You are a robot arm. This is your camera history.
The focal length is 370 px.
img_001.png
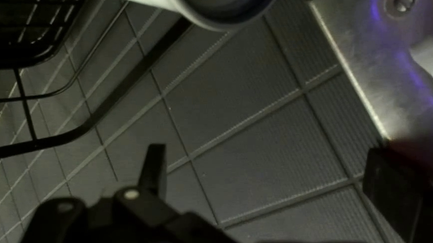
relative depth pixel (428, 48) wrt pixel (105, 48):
-16.3 centimeters
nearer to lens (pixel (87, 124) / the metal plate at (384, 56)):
The metal plate at (384, 56)
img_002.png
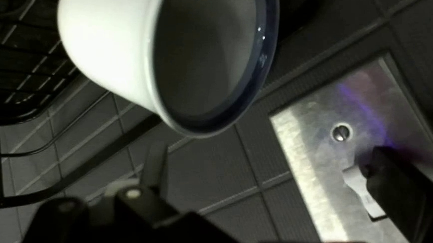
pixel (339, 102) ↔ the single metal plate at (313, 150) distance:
2.7 centimeters
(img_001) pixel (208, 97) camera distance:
22.7 centimeters
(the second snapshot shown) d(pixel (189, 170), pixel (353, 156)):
10.8 centimeters
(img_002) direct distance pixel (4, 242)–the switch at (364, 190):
41.4 centimeters
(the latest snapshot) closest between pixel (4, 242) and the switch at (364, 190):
The switch at (364, 190)
